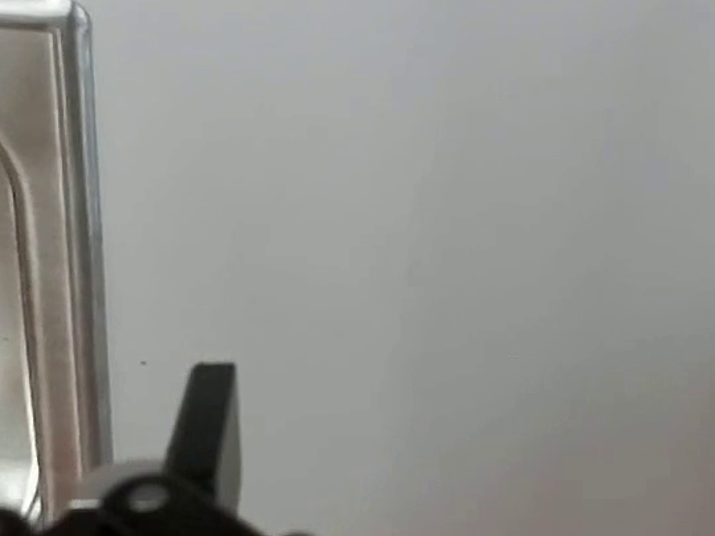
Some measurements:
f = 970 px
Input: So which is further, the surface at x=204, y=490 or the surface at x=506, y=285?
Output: surface at x=506, y=285
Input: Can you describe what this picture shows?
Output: A plain pale grey surface fills most of the view, with the edge of a shiny metal basin or tray on the left and a dark gripper part at the bottom left.
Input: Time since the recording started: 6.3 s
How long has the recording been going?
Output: 6.3 seconds
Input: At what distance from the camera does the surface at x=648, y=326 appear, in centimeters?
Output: 38.0
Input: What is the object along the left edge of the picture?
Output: A shiny metal basin or tray
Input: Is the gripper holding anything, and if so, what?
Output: Nothing that can be seen
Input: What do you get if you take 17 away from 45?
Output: Taking 17 away from 45 leaves 28.
